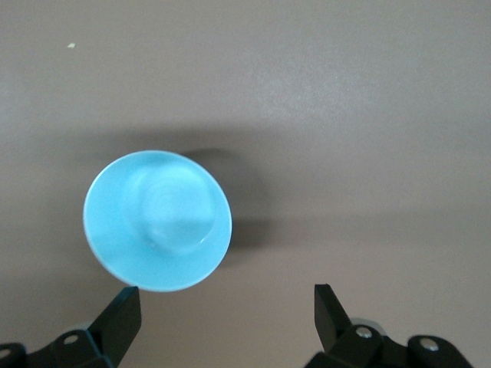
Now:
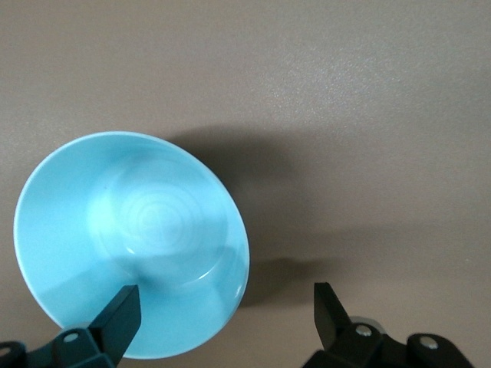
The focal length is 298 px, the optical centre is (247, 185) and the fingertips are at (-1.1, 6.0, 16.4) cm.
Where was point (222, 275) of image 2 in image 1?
[210, 243]
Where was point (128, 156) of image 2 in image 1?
[157, 160]
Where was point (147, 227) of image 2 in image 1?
[162, 208]
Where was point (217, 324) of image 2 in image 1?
[207, 271]
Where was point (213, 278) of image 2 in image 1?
[204, 245]
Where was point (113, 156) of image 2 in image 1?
[149, 159]
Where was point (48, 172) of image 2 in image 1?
[105, 176]
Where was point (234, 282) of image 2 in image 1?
[219, 246]
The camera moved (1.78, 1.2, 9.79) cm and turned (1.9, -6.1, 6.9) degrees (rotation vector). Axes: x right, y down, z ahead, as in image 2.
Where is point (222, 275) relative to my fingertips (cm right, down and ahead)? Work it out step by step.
Same point in image 1: (210, 243)
Lens distortion: small
With the camera's turn undone = (210, 243) rotated by (-1.9, 6.1, -6.9) degrees = (250, 255)
Disparity in x = 250 − 222 = 28 px
Pixels from centre = 250 − 247 = 3 px
Depth = (focal length × move right − pixels from centre × move ahead) ÷ disparity = (298 × 1.78 − 3 × 9.79) ÷ 28 = (530.44 − 29.37) ÷ 28 = 501.07 ÷ 28 = 17.9 cm
Right of the camera = (x − centre x) × depth ÷ focal length = (222 − 247) × 17.9 ÷ 298 = -1.5 cm
Down from the camera = (y − centre y) × depth ÷ focal length = (275 − 185) × 17.9 ÷ 298 = 5.4 cm
Offset = (right, down, depth) − fingertips = (-1.5, 5.4, 17.9) − (-1.1, 6.0, 16.4) = (-0.4, -0.6, 1.5) cm
Between the fingers? no
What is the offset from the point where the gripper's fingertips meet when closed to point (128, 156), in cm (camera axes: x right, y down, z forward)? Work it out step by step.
Same point in image 1: (157, 160)
Lens distortion: small
With the camera's turn undone = (157, 160) rotated by (-1.9, 6.1, -6.9) degrees = (189, 179)
Disparity in x = 189 − 128 = 61 px
Pixels from centre = 189 − 247 = -58 px
Depth = (focal length × move right − pixels from centre × move ahead) ÷ disparity = (298 × 1.78 − (-58) × 9.79) ÷ 61 = (530.44 − (-567.82)) ÷ 61 = 1098.26 ÷ 61 = 18.0 cm
Right of the camera = (x − centre x) × depth ÷ focal length = (128 − 247) × 18.0 ÷ 298 = -7.2 cm
Down from the camera = (y − centre y) × depth ÷ focal length = (156 − 185) × 18.0 ÷ 298 = -1.8 cm
Offset = (right, down, depth) − fingertips = (-7.2, -1.8, 18.0) − (-1.1, 6.0, 16.4) = (-6.1, -7.8, 1.6) cm
Between the fingers? no
